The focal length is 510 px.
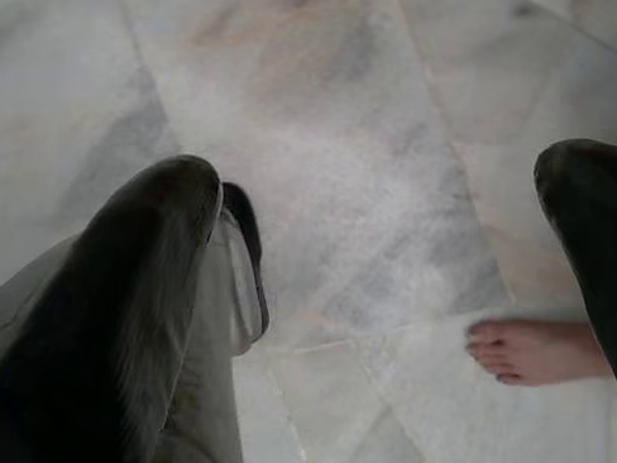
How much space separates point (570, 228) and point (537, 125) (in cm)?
60.6

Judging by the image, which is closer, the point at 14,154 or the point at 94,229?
the point at 94,229

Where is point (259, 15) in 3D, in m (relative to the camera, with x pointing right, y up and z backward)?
(-0.058, 0.258, -0.589)

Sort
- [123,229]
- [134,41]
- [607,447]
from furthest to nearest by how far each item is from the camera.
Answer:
[607,447] > [134,41] > [123,229]

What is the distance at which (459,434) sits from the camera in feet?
2.270

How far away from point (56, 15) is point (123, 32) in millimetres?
78

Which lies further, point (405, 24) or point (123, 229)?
point (405, 24)

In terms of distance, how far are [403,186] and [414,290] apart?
134 millimetres

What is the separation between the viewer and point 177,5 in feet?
1.914

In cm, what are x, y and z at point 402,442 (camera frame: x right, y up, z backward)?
(12.5, -27.8, -68.9)

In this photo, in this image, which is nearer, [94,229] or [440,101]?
[94,229]

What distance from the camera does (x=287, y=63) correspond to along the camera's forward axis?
0.599m

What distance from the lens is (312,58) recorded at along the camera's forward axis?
600 millimetres

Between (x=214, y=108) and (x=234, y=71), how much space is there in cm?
5.0

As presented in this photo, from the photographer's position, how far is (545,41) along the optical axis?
0.612m

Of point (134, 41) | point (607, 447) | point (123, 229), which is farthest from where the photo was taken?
point (607, 447)

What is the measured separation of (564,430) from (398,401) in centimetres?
23.4

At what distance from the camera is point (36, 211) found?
2.021 ft

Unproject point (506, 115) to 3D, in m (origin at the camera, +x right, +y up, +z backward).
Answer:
(0.248, 0.146, -0.624)

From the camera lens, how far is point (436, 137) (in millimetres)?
623

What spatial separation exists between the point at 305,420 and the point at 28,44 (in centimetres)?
57.2

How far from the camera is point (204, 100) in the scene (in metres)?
0.603

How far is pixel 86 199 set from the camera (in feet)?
2.020
